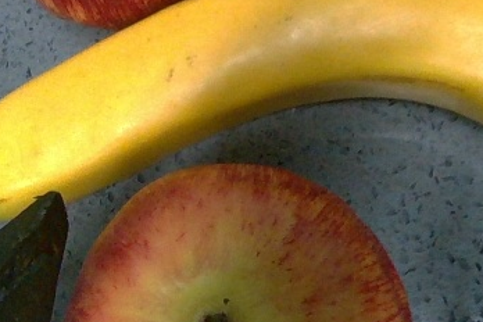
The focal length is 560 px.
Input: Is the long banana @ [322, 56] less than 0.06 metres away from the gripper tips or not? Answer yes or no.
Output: yes
